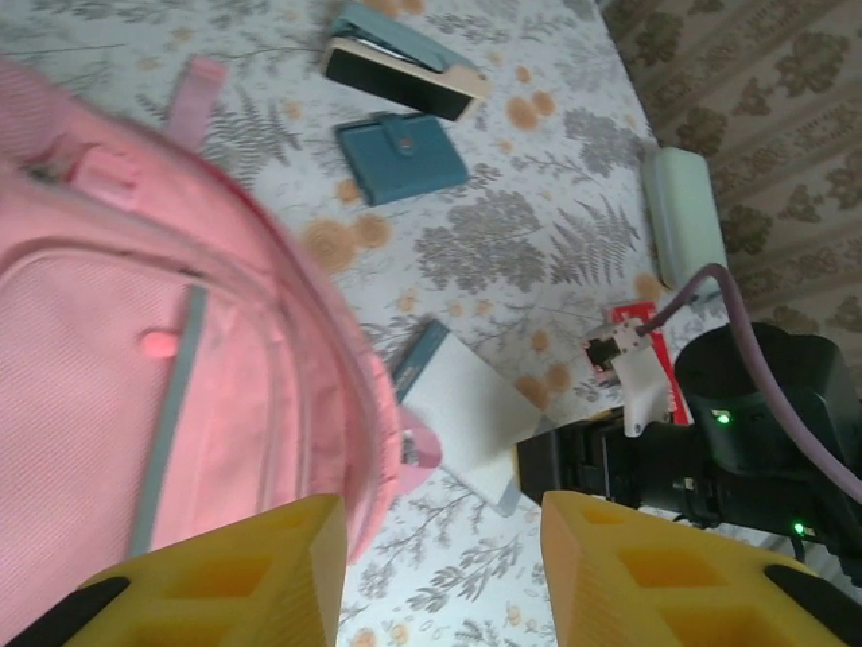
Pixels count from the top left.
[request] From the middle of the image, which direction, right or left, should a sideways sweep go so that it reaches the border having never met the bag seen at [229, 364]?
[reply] right
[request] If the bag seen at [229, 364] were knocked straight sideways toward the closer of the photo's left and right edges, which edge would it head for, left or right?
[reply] left
